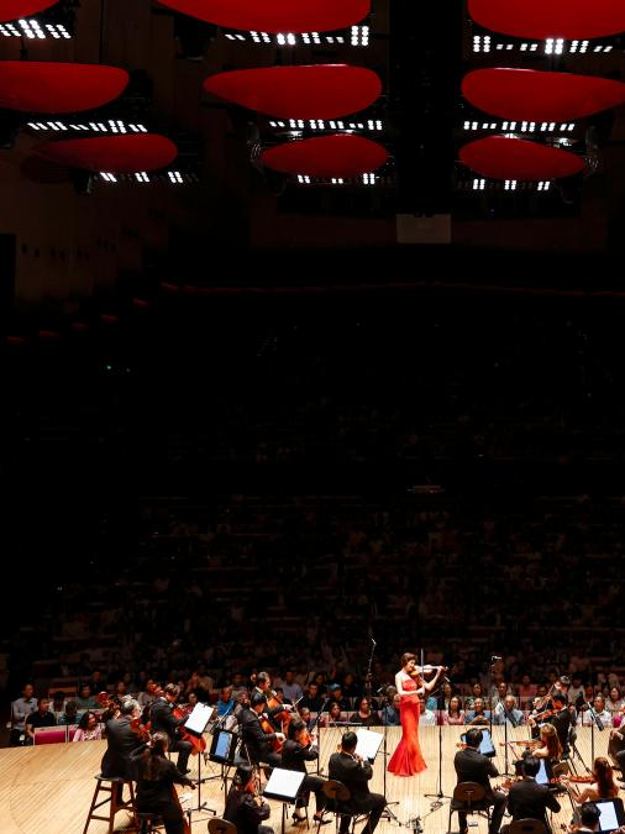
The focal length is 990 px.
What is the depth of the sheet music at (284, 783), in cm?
748.0
